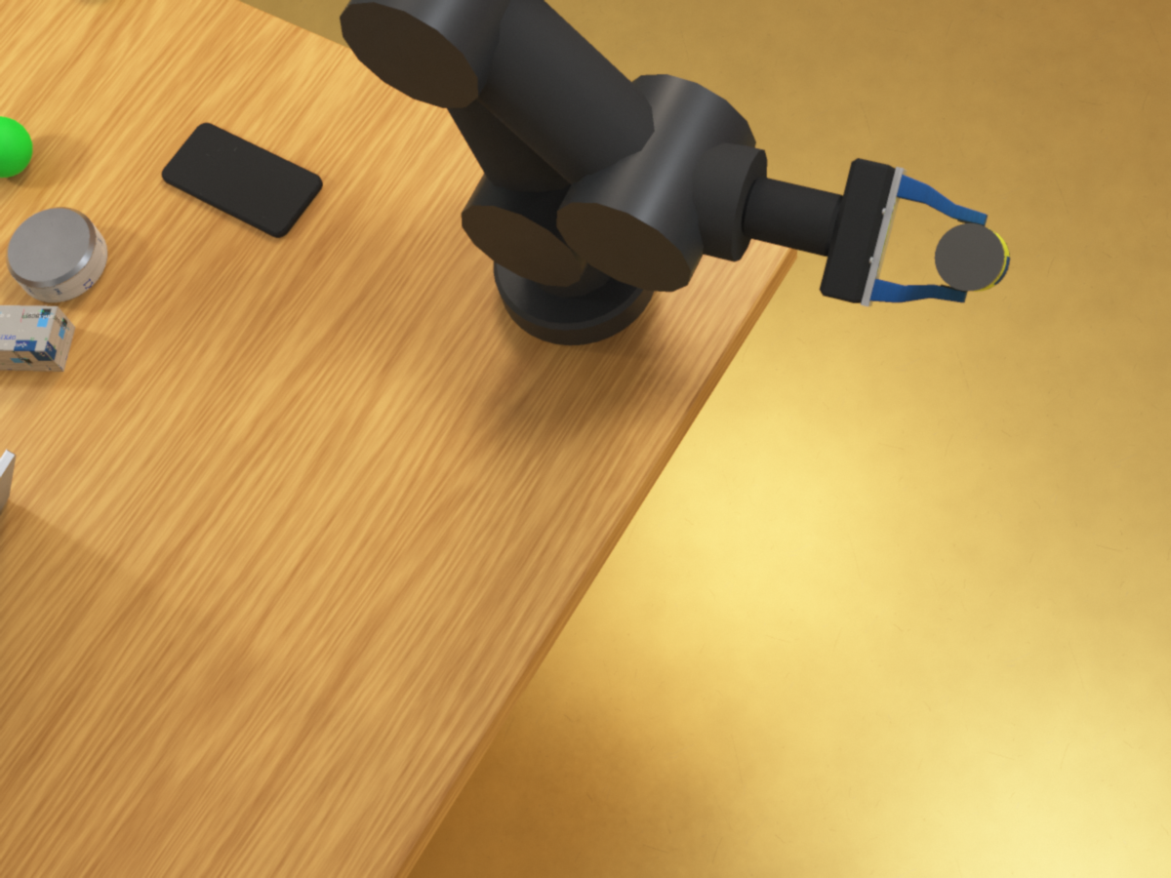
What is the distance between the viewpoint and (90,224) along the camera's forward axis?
153.3 centimetres

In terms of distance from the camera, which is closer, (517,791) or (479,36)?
(479,36)

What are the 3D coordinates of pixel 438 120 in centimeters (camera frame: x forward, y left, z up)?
(156.5, 13.5, 29.3)

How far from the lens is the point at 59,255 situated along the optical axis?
152.1 centimetres

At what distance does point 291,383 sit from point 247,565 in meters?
0.168

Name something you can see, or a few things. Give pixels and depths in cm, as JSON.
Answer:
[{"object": "bottle", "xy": [972, 258], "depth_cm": 110.8}, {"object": "phone", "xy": [242, 179], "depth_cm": 156.0}]

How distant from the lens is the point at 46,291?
59.77 inches

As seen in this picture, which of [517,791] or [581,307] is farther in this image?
[517,791]

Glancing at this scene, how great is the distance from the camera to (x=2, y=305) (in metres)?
1.501

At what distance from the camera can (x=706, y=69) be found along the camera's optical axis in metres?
2.498

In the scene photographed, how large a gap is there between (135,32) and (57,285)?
1.000 ft

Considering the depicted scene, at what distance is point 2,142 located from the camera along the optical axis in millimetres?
1567

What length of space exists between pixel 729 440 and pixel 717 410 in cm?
4.7

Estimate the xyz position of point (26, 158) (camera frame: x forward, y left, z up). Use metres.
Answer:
(1.589, 0.521, 0.262)

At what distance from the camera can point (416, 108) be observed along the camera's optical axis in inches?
62.01

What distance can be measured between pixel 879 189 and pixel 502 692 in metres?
0.479

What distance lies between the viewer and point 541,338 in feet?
4.726

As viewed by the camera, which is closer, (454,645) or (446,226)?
(454,645)
